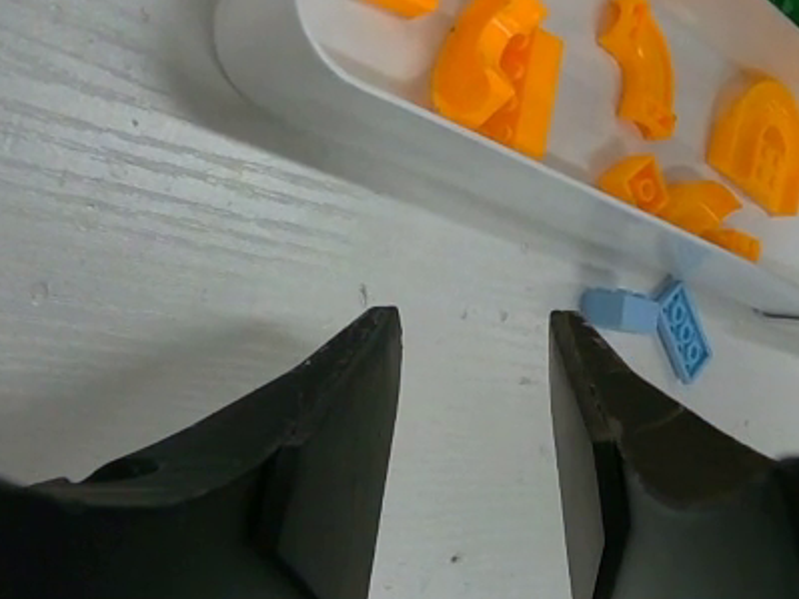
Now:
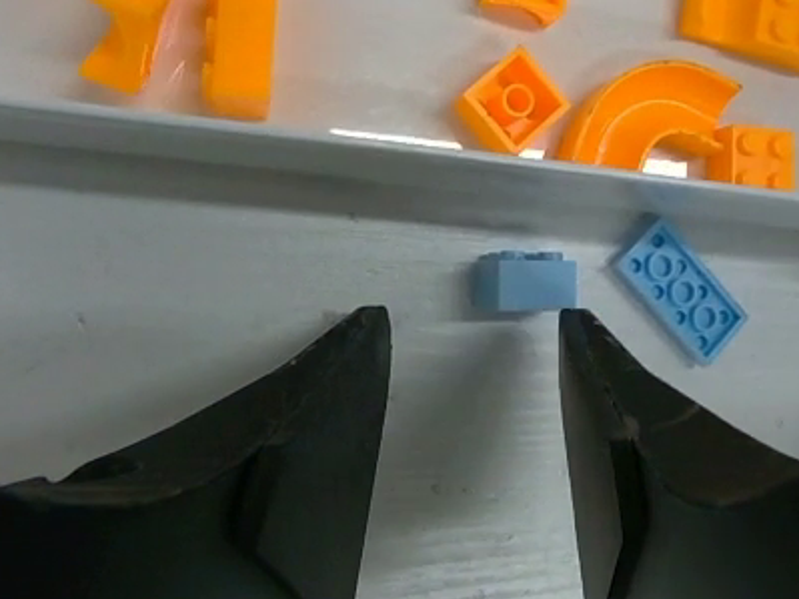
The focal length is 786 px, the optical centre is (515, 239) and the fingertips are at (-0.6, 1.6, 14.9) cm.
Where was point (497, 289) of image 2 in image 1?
[621, 314]
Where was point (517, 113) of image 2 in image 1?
[646, 198]
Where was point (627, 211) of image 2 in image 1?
[664, 273]
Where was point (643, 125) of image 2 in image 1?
[693, 219]
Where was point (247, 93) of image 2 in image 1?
[532, 142]
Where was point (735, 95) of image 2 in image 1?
[736, 209]
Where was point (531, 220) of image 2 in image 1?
[615, 270]
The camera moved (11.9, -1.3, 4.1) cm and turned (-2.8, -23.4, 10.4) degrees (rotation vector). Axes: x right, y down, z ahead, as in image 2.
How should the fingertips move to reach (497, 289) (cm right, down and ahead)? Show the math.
In image 1: (621, 314)
Lens distortion: small
Corrected for the turn = (621, 314) rotated by (2.8, 23.4, -10.4) degrees = (997, 228)
Disparity in x = 997 − 497 = 500 px
Pixels from centre = 997 − 515 = 482 px
Depth = (focal length × move right − pixels from centre × move ahead) ÷ disparity = (786 × 11.9 − 482 × 4.1) ÷ 500 = (9353.4 − 1976.2) ÷ 500 = 7377.2 ÷ 500 = 14.8 cm
Right of the camera = (x − centre x) × depth ÷ focal length = (497 − 515) × 14.8 ÷ 786 = -0.3 cm
Down from the camera = (y − centre y) × depth ÷ focal length = (289 − 239) × 14.8 ÷ 786 = 0.9 cm
Offset = (right, down, depth) − fingertips = (-0.3, 0.9, 14.8) − (-0.6, 1.6, 14.9) = (0.3, -0.7, -0.1) cm
Is that point where the fingertips would close? yes
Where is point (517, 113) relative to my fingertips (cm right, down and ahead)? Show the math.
In image 1: (646, 198)
Lens distortion: small
Corrected for the turn = (646, 198) rotated by (2.8, 23.4, -10.4) degrees = (1006, 89)
Disparity in x = 1006 − 517 = 489 px
Pixels from centre = 1006 − 515 = 491 px
Depth = (focal length × move right − pixels from centre × move ahead) ÷ disparity = (786 × 11.9 − 491 × 4.1) ÷ 489 = (9353.4 − 2013.1) ÷ 489 = 7340.3 ÷ 489 = 15.0 cm
Right of the camera = (x − centre x) × depth ÷ focal length = (517 − 515) × 15.0 ÷ 786 = 0.0 cm
Down from the camera = (y − centre y) × depth ÷ focal length = (113 − 239) × 15.0 ÷ 786 = -2.4 cm
Offset = (right, down, depth) − fingertips = (0.0, -2.4, 15.0) − (-0.6, 1.6, 14.9) = (0.6, -4.0, 0.1) cm
Is that point where the fingertips would close? no
